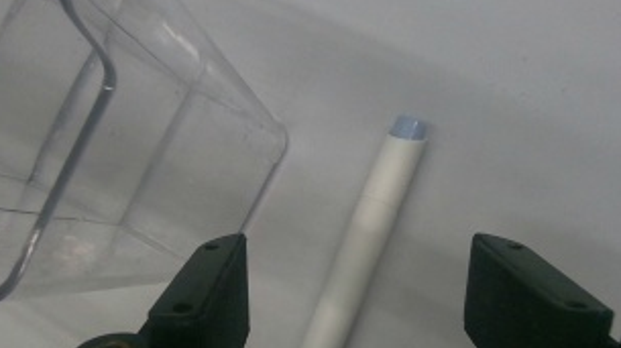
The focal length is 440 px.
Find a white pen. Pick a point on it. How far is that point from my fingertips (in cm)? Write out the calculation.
Where the fingertips would meet: at (345, 263), depth ≈ 11.2 cm
White pen: at (343, 304), depth ≈ 13.7 cm
Forward = object depth - fingertip depth = 13.7 - 11.2 = 2.5 cm
Right of the fingertips ≈ 0.1 cm
Down from the fingertips ≈ 1.4 cm
Distance = √(forward² + right² + down²) = √(2.5² + 0.1² + 1.4²) = 2.9 cm
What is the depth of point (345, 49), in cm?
15.1
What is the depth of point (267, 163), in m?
0.151
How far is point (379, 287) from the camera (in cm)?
14.5
